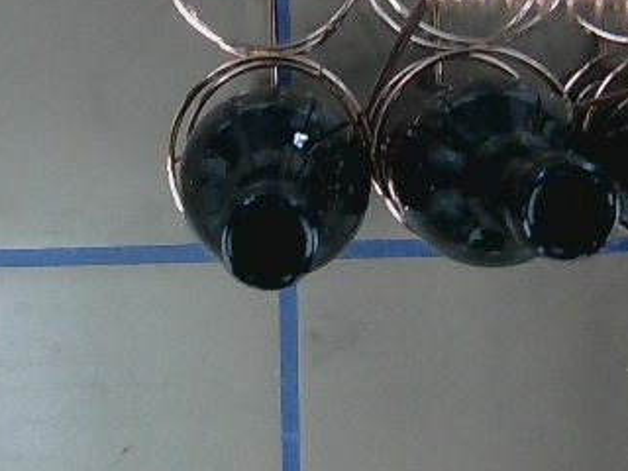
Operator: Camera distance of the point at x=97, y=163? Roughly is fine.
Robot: The point at x=97, y=163 sits about 49 cm away.
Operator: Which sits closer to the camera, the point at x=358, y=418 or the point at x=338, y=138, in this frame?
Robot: It's the point at x=338, y=138.
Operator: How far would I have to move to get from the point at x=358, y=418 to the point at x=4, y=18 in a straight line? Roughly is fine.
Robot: Somewhere around 29 cm.
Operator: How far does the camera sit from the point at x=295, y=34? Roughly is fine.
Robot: 48 cm, roughly.
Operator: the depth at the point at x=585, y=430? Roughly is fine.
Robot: The point at x=585, y=430 sits about 51 cm away.
